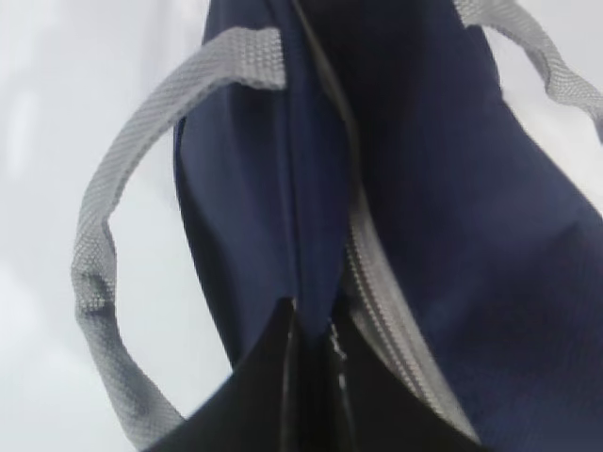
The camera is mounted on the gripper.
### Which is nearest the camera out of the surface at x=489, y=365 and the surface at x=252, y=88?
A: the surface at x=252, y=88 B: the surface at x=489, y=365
A: the surface at x=252, y=88

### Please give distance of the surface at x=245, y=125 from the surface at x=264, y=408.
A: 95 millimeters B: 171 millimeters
A: 95 millimeters

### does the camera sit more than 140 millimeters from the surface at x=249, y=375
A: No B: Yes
A: No

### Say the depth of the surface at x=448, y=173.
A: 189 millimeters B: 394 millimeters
A: 189 millimeters

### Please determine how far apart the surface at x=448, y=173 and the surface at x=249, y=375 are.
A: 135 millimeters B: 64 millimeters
A: 135 millimeters

